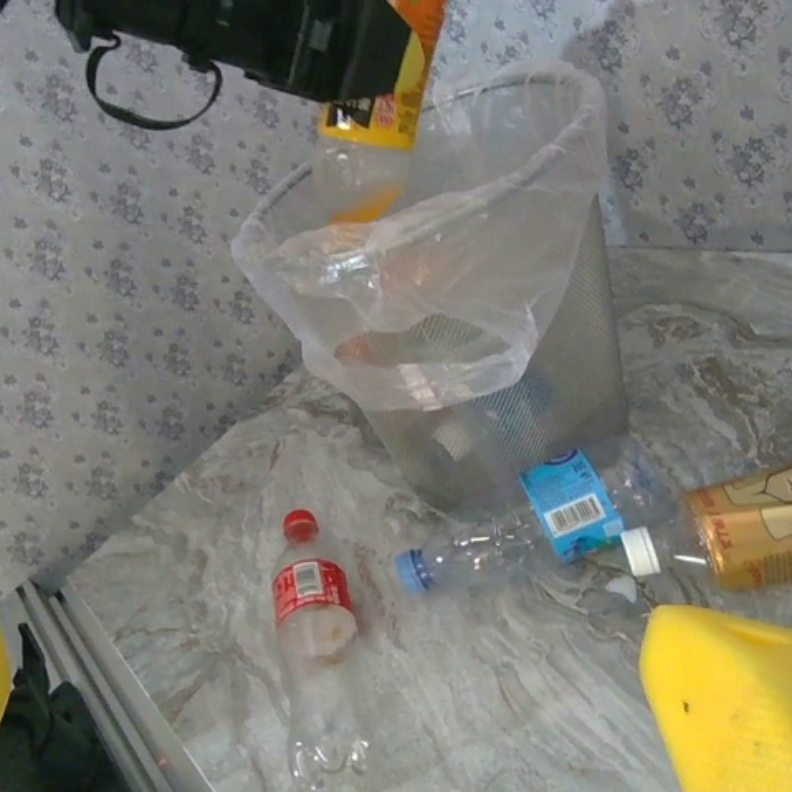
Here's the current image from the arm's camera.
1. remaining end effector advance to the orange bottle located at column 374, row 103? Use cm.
36.6 centimetres
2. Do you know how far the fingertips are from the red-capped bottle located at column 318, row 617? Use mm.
414 millimetres
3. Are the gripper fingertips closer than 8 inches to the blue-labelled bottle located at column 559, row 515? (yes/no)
no
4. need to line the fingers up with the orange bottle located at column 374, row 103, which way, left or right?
right
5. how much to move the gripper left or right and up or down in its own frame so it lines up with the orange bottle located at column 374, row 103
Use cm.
3.5 centimetres right, 6.7 centimetres up
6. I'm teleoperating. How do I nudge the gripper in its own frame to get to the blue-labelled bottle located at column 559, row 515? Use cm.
16.5 centimetres right, 18.9 centimetres down, 29.4 centimetres forward
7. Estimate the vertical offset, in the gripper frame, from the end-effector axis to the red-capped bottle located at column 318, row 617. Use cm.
28.5 centimetres down
